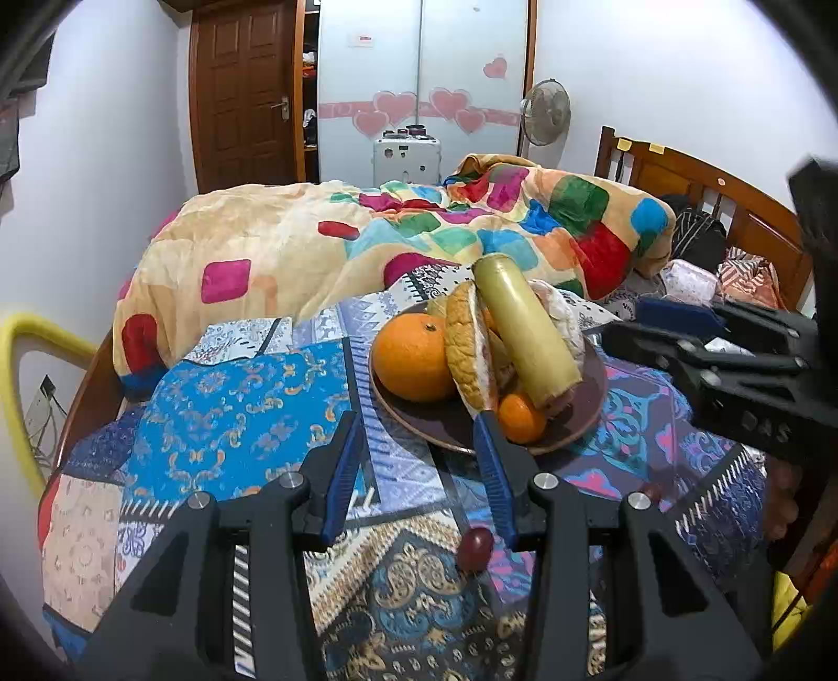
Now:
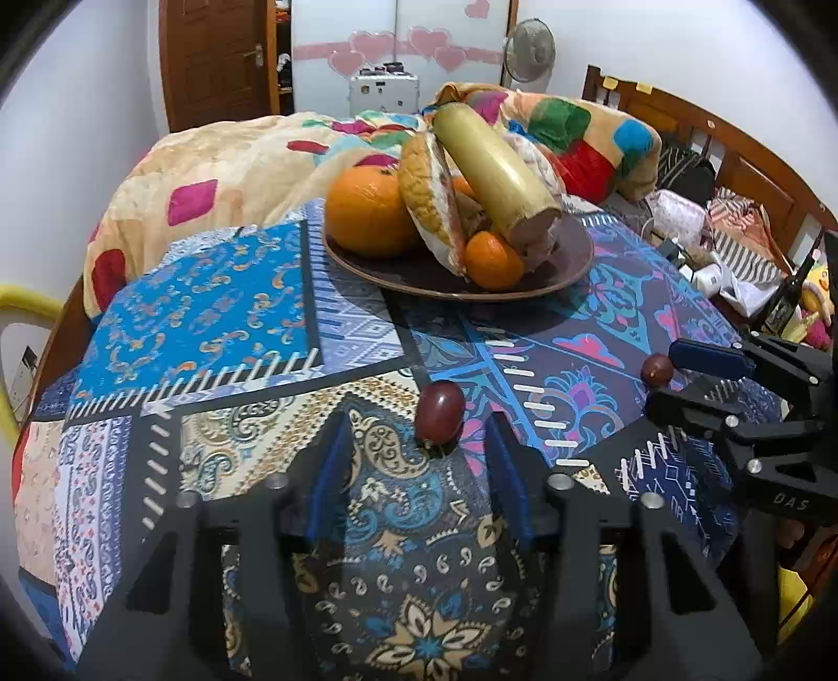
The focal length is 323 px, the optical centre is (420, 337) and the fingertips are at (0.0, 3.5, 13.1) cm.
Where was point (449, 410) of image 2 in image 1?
[482, 547]
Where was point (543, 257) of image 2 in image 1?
[564, 405]
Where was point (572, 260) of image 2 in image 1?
[587, 400]
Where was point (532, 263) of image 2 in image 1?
[554, 412]
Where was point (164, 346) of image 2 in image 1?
[226, 464]
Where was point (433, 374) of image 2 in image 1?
[469, 514]
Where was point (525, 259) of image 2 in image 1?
[547, 412]
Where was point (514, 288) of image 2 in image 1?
[537, 443]
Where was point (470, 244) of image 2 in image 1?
[503, 405]
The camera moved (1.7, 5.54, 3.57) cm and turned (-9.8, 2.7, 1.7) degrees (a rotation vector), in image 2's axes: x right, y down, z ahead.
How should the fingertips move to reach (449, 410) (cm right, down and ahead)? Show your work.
Match in image 1: (482, 547)
Lens distortion: too large to triangulate
Depth by eye ~ 11.6 cm
Right of the camera = (x - centre x) * depth / focal length = (449 - 420) * 11.6 / 323 = 1.0 cm
Down from the camera = (y - centre y) * depth / focal length = (410 - 337) * 11.6 / 323 = 2.6 cm
Offset = (right, down, depth) - fingertips = (1.0, 2.6, 11.6) - (0.0, 3.5, 13.1) = (1.0, -0.9, -1.5) cm
Between the fingers? maybe
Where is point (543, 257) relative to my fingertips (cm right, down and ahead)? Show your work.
Match in image 1: (564, 405)
Lens distortion: too large to triangulate
Depth by eye ~ 17.3 cm
Right of the camera ~ 7.2 cm
Down from the camera ~ -4.6 cm
Offset = (right, down, depth) - fingertips = (7.2, -4.6, 17.3) - (0.0, 3.5, 13.1) = (7.2, -8.1, 4.2) cm
Between the fingers? no
